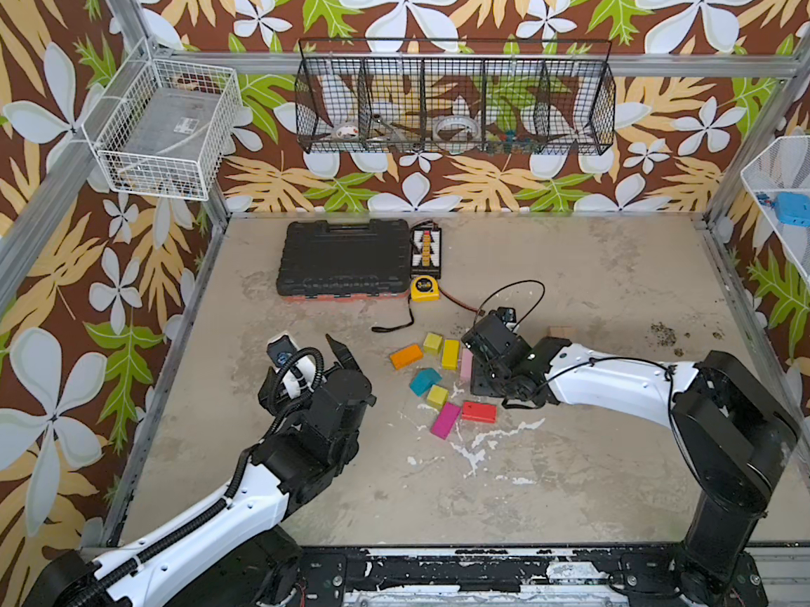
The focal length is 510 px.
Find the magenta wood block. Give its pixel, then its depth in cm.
(443, 424), 90.9 cm
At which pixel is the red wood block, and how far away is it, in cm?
(481, 412), 92.2 cm
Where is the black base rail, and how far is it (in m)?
(630, 577), 0.757 m
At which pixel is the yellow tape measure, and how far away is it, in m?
(424, 288), 1.068 m
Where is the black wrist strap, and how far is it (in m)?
(378, 328), 1.033 m
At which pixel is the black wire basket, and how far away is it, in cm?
(384, 95), 99.2 cm
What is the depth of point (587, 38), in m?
0.924
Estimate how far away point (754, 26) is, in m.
0.912
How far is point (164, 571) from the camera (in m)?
0.456
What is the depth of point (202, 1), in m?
0.876
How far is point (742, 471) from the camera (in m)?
0.467
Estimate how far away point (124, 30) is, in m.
0.883
